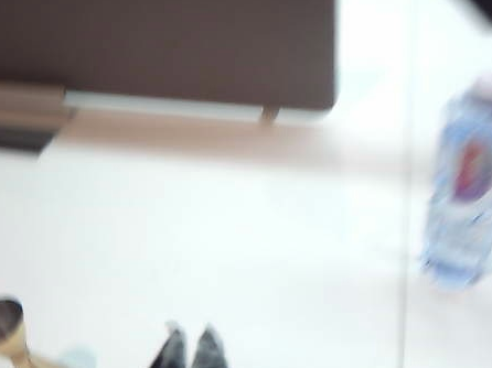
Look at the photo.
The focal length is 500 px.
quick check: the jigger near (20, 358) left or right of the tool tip Left
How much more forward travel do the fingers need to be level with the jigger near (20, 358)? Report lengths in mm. Approx. 187 mm
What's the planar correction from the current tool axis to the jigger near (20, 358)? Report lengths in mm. Left by 171 mm and down by 273 mm
